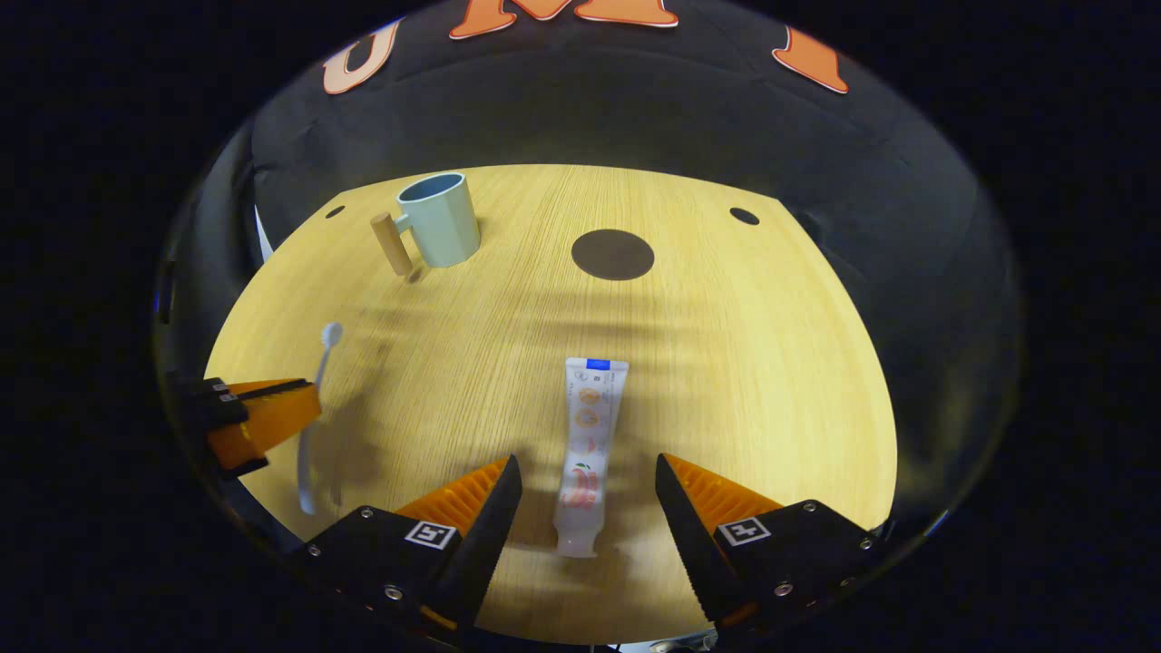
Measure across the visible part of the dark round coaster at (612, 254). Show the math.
True size ≈ 9.7 cm
Edge pixels: (571, 255), (654, 255)
Size in the image = 654 - 571 = 83 px
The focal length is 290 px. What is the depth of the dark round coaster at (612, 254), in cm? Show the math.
Depth = focal length · true size / size in the image = 290 · 9.7 / 83 = 33.9 cm
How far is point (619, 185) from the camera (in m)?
0.439
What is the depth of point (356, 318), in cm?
26.3
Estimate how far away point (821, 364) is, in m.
0.238
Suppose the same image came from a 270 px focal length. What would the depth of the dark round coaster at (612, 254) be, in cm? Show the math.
Depth = focal length · true size / size in the image = 270 · 9.7 / 83 = 31.6 cm
